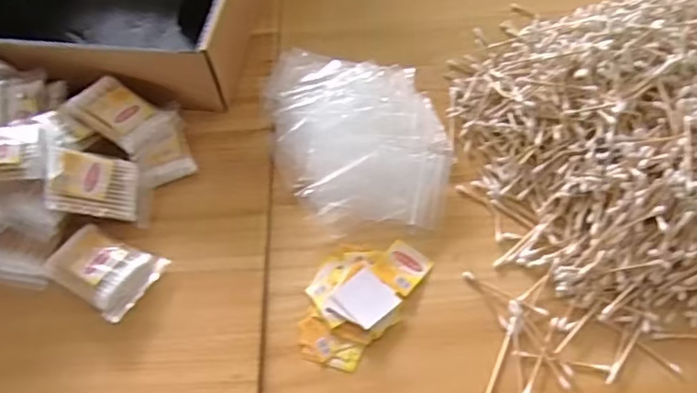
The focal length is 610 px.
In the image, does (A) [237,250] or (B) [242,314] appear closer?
(B) [242,314]

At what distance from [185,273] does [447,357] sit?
228mm

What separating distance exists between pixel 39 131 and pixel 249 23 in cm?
25.5

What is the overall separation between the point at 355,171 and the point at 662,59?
0.925ft

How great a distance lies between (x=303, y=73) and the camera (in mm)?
625

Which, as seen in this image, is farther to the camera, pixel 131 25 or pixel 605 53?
pixel 131 25

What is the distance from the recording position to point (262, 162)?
0.606m

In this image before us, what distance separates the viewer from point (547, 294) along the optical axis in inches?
19.72

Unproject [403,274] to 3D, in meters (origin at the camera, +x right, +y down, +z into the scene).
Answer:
(0.047, 0.065, 0.515)

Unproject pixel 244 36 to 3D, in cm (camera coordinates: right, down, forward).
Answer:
(-11.5, -17.7, 67.8)

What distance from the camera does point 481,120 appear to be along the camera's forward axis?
1.904ft

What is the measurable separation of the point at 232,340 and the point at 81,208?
0.581 ft

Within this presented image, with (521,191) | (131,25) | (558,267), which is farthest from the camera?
(131,25)

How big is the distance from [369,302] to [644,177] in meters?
0.241

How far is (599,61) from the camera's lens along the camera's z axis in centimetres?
54.7

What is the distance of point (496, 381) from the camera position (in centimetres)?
46.8

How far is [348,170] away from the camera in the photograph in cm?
54.4

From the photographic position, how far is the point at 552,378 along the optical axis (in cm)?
46.5

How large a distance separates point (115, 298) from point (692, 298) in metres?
0.463

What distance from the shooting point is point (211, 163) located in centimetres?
59.5

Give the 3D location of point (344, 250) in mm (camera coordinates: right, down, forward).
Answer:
(-4, 47, 535)

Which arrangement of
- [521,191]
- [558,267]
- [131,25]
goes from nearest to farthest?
1. [558,267]
2. [521,191]
3. [131,25]

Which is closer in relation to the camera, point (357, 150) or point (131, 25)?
point (357, 150)
